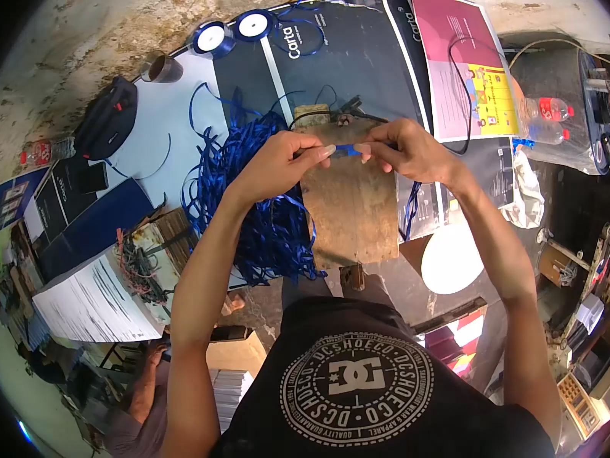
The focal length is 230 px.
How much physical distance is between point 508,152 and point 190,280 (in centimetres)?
76.9

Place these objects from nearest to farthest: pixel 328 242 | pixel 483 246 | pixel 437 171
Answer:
pixel 437 171 < pixel 483 246 < pixel 328 242

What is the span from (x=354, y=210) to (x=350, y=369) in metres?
0.248

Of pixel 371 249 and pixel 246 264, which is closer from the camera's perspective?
pixel 371 249

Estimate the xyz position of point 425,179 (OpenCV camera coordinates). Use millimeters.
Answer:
(141, -59, 245)

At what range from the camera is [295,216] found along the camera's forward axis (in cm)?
46.5

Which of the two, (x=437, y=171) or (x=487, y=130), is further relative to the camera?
(x=487, y=130)

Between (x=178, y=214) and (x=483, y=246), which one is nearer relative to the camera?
(x=483, y=246)

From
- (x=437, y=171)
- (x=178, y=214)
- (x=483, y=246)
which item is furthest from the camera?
(x=178, y=214)

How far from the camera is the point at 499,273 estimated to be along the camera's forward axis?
0.239 metres

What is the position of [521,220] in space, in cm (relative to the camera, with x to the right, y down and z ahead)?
(114.4, -4.4, 84.1)

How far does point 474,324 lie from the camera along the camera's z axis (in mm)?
1709

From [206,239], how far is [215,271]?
4.1cm

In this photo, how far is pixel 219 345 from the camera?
5.320 feet

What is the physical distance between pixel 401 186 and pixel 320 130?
9.59 inches

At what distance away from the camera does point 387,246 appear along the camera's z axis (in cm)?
40.4

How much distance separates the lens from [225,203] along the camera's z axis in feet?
0.854

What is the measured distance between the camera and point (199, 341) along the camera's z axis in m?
0.273

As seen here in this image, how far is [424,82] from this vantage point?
388mm

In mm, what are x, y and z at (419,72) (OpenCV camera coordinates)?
(244, -346, 382)

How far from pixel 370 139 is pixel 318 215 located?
15.7 cm

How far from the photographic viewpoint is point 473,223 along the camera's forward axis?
25.3cm

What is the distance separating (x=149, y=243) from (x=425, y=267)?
36.05 inches
